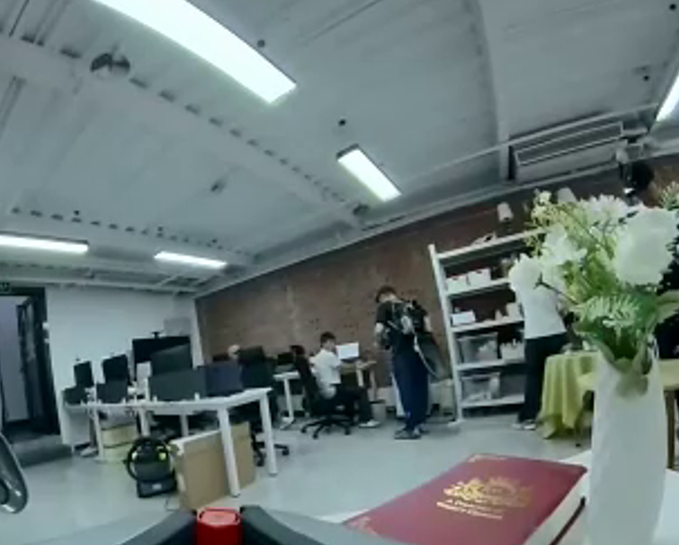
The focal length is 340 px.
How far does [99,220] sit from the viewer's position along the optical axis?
318.7 cm

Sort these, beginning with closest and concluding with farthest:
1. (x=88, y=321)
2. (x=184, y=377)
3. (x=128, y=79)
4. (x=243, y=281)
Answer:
(x=128, y=79) < (x=184, y=377) < (x=88, y=321) < (x=243, y=281)

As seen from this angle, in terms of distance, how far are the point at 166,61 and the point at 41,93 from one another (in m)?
0.832

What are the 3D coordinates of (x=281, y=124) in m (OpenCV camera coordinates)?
(-0.431, -1.257, 2.837)

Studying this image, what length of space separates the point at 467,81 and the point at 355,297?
9.612ft

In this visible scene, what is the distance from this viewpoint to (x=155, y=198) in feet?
10.594

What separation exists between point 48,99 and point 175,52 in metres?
0.891

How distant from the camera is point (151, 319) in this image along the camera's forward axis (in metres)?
4.314

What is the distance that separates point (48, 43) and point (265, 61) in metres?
1.214

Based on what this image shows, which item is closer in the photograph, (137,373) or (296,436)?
(137,373)

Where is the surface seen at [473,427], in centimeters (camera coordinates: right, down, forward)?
(140.6, 144.4, 325.1)

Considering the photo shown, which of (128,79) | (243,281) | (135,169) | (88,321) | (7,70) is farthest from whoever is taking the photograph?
(243,281)

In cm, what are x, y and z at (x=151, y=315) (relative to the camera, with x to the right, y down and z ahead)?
(-267.1, 55.2, 433.4)

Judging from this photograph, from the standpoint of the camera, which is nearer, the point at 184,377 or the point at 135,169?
the point at 184,377

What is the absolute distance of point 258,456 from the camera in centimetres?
287.0

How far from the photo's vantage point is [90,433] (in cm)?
341.9

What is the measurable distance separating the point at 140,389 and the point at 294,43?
3119mm

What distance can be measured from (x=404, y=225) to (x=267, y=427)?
3294 millimetres

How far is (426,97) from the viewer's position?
9.778 ft

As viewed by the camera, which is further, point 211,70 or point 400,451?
point 400,451

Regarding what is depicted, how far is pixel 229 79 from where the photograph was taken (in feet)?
7.164

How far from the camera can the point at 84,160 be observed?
227.2 centimetres

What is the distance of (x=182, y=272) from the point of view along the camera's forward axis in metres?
4.481
